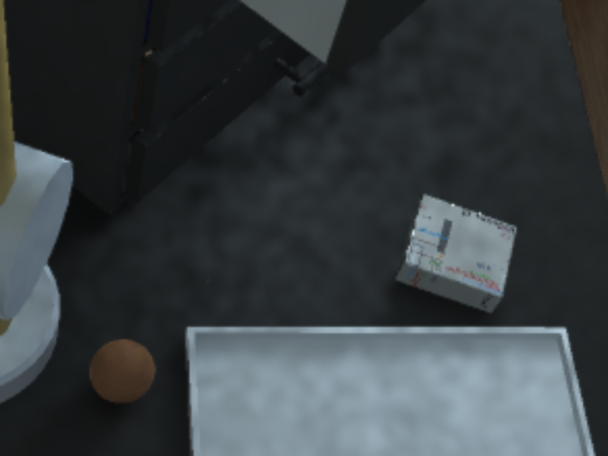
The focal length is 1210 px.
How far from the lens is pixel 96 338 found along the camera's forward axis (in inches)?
34.31

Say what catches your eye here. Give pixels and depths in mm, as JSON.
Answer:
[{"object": "ball", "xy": [121, 371], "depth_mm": 817}, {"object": "box", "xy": [457, 252], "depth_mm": 940}]

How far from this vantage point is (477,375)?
912 mm

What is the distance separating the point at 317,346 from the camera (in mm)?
899

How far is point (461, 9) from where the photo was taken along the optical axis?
44.20 inches
